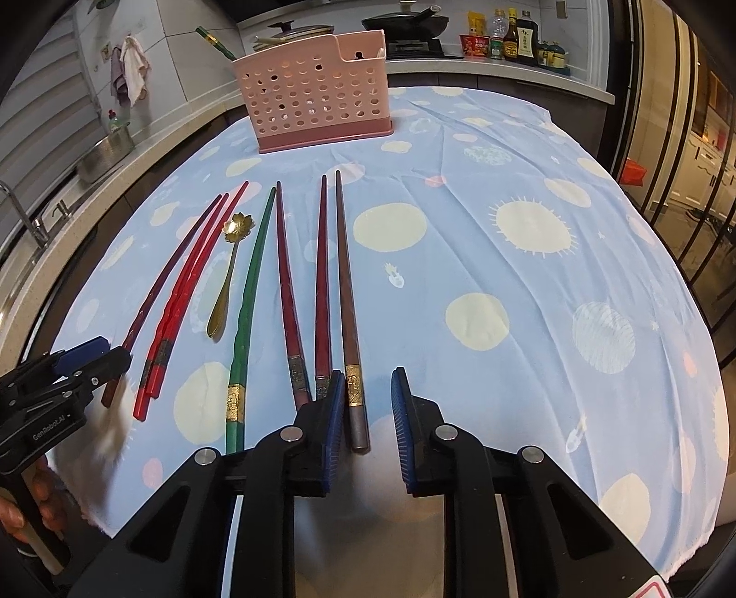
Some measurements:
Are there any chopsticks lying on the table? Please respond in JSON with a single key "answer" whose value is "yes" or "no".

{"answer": "yes"}

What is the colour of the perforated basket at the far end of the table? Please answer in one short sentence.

The perforated basket is pink.

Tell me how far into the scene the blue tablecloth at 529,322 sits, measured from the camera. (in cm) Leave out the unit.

13.3

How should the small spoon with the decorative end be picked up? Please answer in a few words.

Grip it gently by its slender handle.

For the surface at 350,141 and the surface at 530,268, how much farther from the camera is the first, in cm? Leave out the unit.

14.4

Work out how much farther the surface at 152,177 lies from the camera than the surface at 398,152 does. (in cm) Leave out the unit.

19.4

